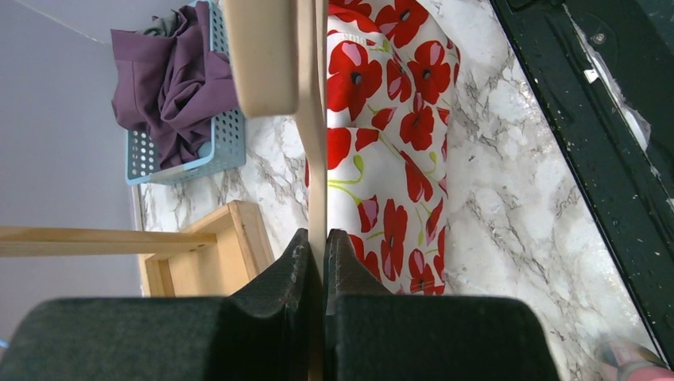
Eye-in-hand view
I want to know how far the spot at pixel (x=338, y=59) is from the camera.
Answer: 9.8 in.
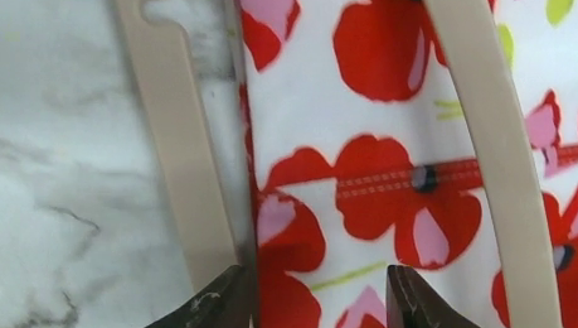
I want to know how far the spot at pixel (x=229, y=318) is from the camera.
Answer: 4.6 in.
